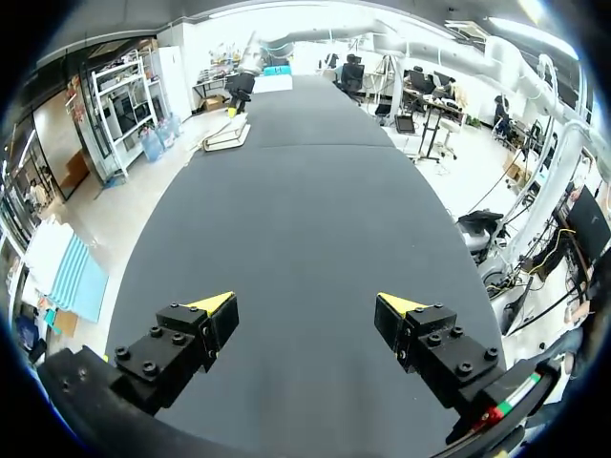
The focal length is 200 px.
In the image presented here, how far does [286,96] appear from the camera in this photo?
1098 mm

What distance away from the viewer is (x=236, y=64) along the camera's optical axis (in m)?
3.752

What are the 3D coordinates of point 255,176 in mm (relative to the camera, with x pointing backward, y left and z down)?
(-472, 121, -125)

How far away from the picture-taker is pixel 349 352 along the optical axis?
215 mm

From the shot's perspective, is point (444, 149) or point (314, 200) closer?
point (314, 200)

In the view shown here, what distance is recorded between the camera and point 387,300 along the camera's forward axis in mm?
97

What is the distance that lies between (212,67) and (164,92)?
1.742 m

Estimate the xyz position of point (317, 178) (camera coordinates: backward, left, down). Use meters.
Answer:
(-0.454, -0.028, -0.111)

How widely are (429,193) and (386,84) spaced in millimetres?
5264

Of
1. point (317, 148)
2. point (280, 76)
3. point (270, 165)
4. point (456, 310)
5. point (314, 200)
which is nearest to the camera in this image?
point (456, 310)

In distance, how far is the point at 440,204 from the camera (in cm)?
39.2

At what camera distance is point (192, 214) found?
38.9 cm

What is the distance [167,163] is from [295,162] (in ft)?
9.005

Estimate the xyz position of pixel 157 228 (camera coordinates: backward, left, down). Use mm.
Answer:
(-364, 331, 3)

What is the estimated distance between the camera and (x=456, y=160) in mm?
2094

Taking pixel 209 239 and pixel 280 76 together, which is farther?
pixel 280 76

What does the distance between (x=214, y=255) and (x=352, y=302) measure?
23.5 cm

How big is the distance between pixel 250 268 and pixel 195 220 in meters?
0.179

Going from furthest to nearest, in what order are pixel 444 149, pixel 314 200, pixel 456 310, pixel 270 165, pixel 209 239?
pixel 444 149 → pixel 270 165 → pixel 314 200 → pixel 209 239 → pixel 456 310

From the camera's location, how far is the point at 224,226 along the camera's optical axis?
1.188 feet

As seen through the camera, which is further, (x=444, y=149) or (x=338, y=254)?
(x=444, y=149)

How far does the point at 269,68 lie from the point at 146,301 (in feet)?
8.116

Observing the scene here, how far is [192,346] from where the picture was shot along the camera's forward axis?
0.055m
